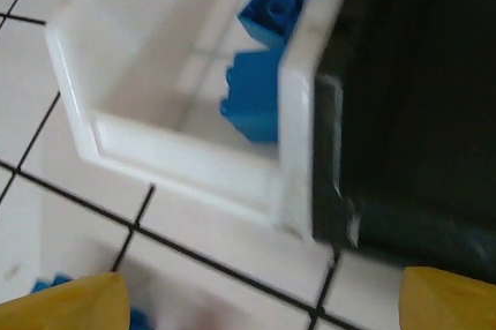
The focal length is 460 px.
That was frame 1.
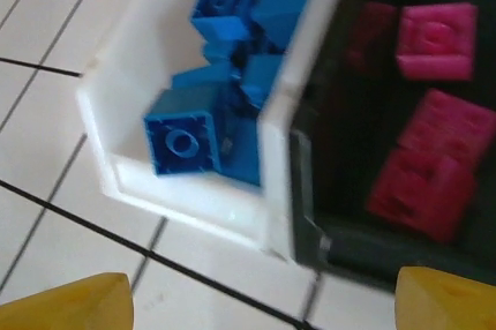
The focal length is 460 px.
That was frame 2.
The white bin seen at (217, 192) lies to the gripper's left.
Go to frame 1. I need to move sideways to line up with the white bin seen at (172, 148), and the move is 3.4 cm to the left.
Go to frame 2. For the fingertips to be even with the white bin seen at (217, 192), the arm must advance 10.5 cm.
